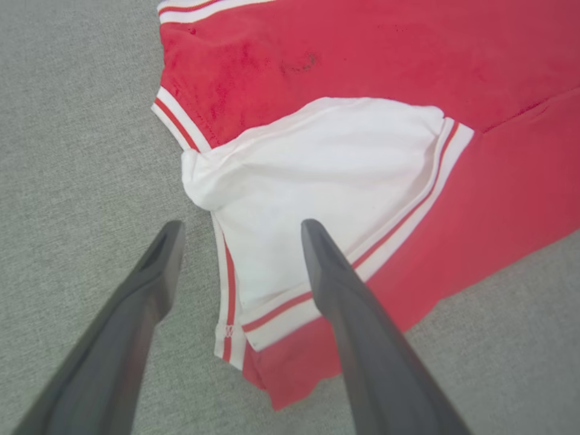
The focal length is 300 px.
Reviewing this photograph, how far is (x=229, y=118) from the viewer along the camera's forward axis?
6.96 inches

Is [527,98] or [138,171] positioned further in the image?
[527,98]

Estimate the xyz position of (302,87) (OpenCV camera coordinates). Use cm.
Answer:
(0.8, -8.5, 19.2)

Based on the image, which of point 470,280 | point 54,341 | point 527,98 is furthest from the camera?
point 527,98

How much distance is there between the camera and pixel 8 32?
193 mm

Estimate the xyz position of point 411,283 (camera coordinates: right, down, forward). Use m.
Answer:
(0.065, 0.036, 0.167)

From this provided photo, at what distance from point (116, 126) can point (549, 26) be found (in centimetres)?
34.2

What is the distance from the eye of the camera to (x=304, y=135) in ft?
0.522

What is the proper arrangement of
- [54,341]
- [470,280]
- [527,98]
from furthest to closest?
1. [527,98]
2. [470,280]
3. [54,341]

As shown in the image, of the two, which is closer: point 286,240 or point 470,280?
point 286,240

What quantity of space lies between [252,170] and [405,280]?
0.101m

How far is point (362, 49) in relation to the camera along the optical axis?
211mm

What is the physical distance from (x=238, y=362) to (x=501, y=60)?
273 millimetres

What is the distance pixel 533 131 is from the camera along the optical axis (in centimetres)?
20.9

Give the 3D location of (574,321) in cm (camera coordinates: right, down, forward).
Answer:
(17.6, 6.5, 19.4)

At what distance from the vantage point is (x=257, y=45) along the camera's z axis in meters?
0.185

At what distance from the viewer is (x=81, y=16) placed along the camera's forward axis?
20.2cm

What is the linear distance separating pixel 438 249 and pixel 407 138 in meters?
0.064

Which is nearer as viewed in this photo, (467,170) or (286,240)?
(286,240)

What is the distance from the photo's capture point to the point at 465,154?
18.7cm

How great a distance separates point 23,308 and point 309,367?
155mm

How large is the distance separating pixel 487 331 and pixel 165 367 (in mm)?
181

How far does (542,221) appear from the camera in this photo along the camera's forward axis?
0.643ft
